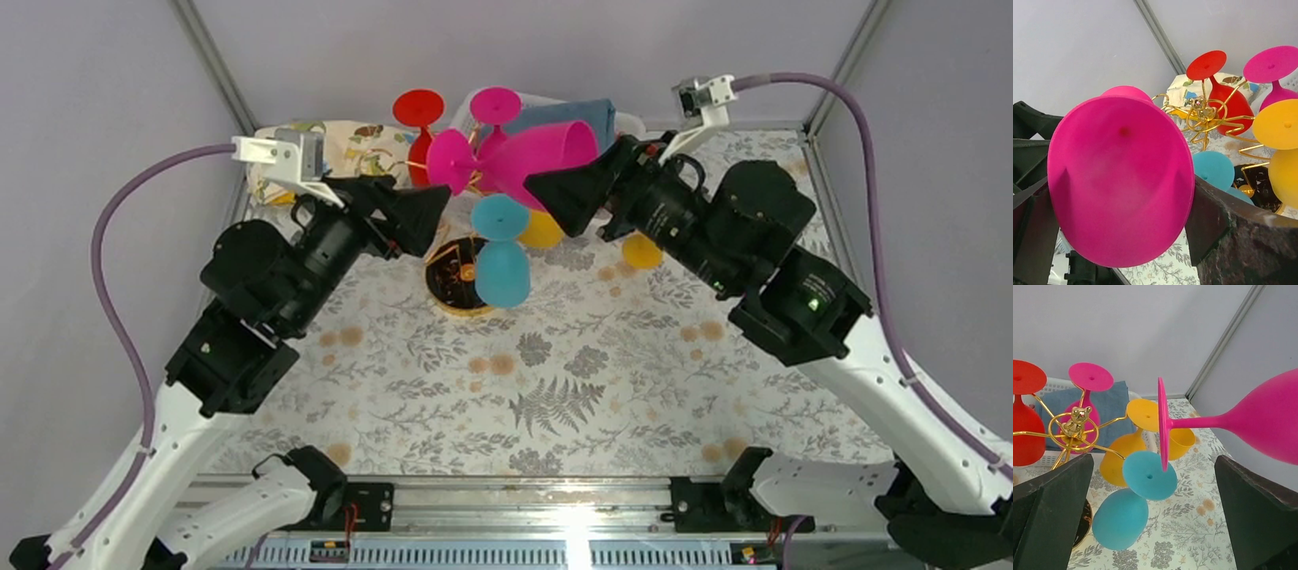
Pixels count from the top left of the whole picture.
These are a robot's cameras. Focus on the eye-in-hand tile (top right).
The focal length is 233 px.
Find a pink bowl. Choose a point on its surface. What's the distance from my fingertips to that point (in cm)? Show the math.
Where the fingertips would meet: at (1122, 174), depth ≈ 14.9 cm
Pink bowl: at (1121, 184), depth ≈ 14.6 cm
Forward = object depth − fingertip depth = 14.6 − 14.9 = -0.3 cm
Right of the fingertips ≈ 0.0 cm
Down from the fingertips ≈ 0.6 cm
Total distance = √(forward² + right² + down²) = √((-0.3)² + 0.0² + 0.6²) = 0.7 cm
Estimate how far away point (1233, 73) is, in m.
0.811
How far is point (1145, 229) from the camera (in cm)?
12.6
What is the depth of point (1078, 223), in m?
0.127
